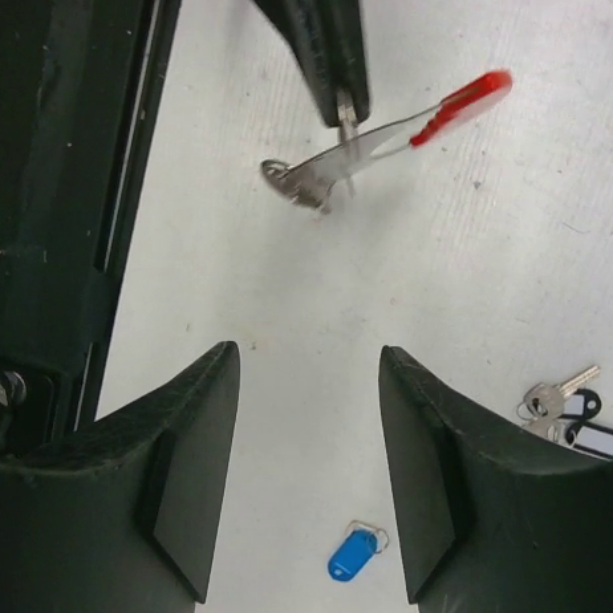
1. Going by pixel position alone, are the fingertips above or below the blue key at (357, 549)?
above
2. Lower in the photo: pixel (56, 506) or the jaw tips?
pixel (56, 506)
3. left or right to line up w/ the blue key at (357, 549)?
right
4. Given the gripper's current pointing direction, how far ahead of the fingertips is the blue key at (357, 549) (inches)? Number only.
0.9
